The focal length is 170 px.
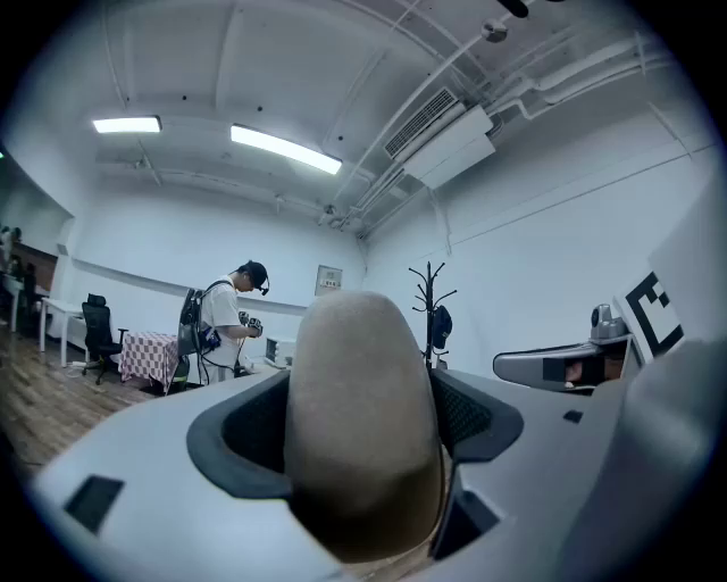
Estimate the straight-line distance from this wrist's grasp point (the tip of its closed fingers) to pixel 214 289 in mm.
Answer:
1350

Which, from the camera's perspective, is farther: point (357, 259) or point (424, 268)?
point (357, 259)

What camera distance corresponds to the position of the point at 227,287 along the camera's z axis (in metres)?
1.02

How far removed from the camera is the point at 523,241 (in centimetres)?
121.9

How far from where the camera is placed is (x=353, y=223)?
11.341 ft

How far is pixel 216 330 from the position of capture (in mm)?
951

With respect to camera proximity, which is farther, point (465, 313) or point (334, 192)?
point (334, 192)

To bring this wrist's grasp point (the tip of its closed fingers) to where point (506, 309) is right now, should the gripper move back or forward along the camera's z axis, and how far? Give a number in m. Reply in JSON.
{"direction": "forward", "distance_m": 1.185}

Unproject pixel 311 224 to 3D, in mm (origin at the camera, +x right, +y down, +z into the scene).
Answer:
(-1059, -1263, 3257)

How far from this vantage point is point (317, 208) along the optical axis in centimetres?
291.1

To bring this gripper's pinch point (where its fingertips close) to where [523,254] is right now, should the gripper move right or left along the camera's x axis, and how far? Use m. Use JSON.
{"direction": "right", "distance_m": 1.412}

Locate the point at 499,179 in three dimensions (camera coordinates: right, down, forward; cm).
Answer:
(150.5, -121.7, 144.9)

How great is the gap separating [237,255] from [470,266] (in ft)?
11.06

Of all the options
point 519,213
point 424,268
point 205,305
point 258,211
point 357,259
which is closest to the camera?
point 205,305

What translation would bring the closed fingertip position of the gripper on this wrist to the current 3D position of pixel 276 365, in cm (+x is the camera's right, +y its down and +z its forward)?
(-89.0, 72.8, 142.1)

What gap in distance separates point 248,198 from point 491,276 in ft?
12.78

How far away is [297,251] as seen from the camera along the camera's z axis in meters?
3.05

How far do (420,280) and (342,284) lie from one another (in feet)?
5.52

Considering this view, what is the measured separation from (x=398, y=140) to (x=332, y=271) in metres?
2.47

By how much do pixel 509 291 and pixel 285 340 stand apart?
86.57 inches

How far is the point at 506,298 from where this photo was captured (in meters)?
1.31

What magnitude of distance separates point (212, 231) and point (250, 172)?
1190 mm

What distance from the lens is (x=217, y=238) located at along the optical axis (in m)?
2.31

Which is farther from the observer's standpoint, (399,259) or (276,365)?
(399,259)

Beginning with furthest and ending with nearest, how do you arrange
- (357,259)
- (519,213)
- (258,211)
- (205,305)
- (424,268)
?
(357,259), (258,211), (424,268), (519,213), (205,305)

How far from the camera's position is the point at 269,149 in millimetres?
1465

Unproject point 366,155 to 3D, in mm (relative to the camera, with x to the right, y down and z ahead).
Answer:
(18, -1554, 1733)
